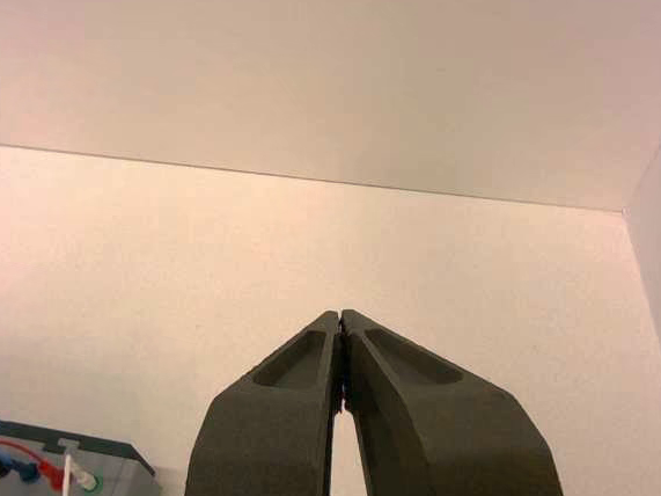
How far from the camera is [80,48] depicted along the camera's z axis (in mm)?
563

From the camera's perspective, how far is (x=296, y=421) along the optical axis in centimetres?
7.7

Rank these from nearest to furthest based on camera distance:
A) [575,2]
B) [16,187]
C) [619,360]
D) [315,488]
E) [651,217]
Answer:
[315,488], [575,2], [619,360], [651,217], [16,187]

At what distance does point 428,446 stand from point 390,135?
54.4cm

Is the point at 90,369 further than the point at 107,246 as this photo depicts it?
No

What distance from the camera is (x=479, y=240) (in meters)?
0.588

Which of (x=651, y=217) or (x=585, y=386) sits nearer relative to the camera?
(x=585, y=386)

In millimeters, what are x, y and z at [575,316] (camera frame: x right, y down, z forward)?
(257, 72, 525)

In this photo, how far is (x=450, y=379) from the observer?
92 millimetres

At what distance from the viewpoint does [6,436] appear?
0.350 metres

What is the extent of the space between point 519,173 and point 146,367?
0.475 metres

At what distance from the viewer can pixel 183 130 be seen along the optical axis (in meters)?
0.628

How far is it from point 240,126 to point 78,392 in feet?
1.146

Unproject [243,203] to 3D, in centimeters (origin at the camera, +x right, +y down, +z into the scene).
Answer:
(-11.0, -5.7, 62.0)

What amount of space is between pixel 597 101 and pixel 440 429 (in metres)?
0.546

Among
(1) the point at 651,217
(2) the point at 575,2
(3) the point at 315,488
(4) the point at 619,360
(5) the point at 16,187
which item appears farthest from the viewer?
(5) the point at 16,187

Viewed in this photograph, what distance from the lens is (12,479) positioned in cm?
33.2

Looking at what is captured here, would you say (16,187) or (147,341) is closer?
(147,341)

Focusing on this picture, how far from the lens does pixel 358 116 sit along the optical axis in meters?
0.576

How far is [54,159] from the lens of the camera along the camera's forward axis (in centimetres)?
66.9

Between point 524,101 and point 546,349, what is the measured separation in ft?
0.856

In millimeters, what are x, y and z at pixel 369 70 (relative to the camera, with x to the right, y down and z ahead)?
(42, -192, 530)

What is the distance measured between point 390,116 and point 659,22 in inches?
10.40
